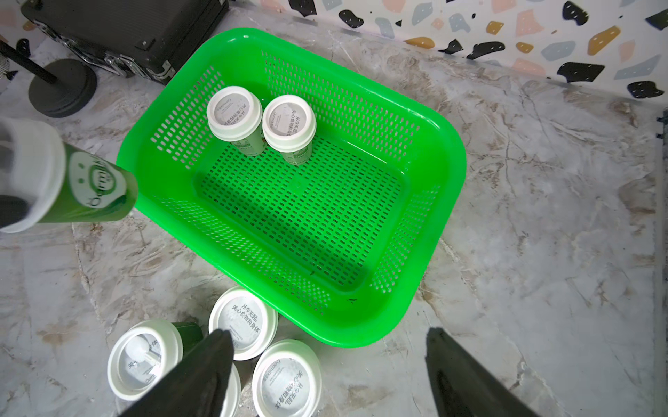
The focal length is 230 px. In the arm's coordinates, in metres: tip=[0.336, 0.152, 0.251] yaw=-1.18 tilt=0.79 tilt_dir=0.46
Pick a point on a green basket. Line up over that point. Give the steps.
Green basket: at (323, 233)
Spot straight below the gripper: (341, 309)
Offset right in the image ≈ -0.026 m
Offset up in the image ≈ 0.092 m
Image right, in the arm's axes = (cos(yaw), sin(yaw)) = (cos(-1.18), sin(-1.18)) = (0.381, -0.925)
Image up, in the arm's axes = (-sin(yaw), cos(yaw)) = (0.925, 0.381)
Move = offset right × image right + offset up × image up = -0.026 × (0.381, -0.925) + 0.092 × (0.925, 0.381) = (0.075, 0.059) m
Goal = tip + move = (0.336, 0.152) + (0.075, 0.059) = (0.411, 0.211) m
Length of the move = √(0.075² + 0.059²) = 0.095 m
Lined up before the move (within 0.02 m)? 0.095 ≥ 0.02, so no
